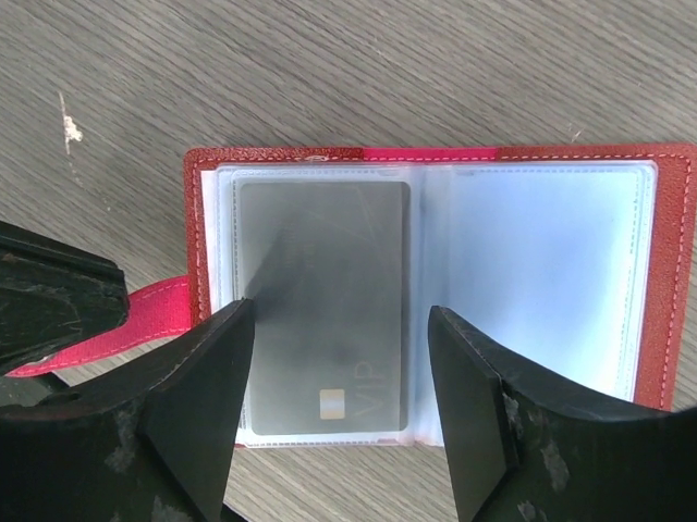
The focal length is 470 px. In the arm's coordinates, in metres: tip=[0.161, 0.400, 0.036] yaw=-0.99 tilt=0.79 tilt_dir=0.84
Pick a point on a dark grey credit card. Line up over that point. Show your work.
Dark grey credit card: at (321, 234)
Where the gripper would land: (340, 311)
Error right in the picture ~ -0.006 m
Error up in the picture ~ 0.025 m
Picture right, in the arm's axes = (cos(yaw), sin(yaw)) = (cos(-0.99), sin(-0.99)) = (0.549, -0.836)
Picture up, in the arm's axes = (-sin(yaw), cos(yaw)) = (0.836, 0.549)
Move = error right * picture right + error up * picture up = -0.006 * (0.549, -0.836) + 0.025 * (0.836, 0.549) = (0.018, 0.019) m
Target = tip + move = (0.161, 0.400) + (0.018, 0.019) = (0.179, 0.419) m
Length of the move = sqrt(0.018**2 + 0.019**2) = 0.026 m
Lined up already (within 0.02 m)? 0.026 >= 0.02, so no
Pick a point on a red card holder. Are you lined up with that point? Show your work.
Red card holder: at (171, 307)
Where the gripper would land: (340, 311)
Error right in the picture ~ -0.057 m
Error up in the picture ~ 0.001 m
Picture right, in the arm's axes = (cos(yaw), sin(yaw)) = (cos(-0.99), sin(-0.99)) = (0.549, -0.836)
Picture up, in the arm's axes = (-sin(yaw), cos(yaw)) = (0.836, 0.549)
Move = error right * picture right + error up * picture up = -0.057 * (0.549, -0.836) + 0.001 * (0.836, 0.549) = (-0.030, 0.048) m
Target = tip + move = (0.161, 0.400) + (-0.030, 0.048) = (0.131, 0.448) m
Length of the move = sqrt((-0.030)**2 + 0.048**2) = 0.057 m
Lined up (within 0.02 m)? 0.057 >= 0.02, so no
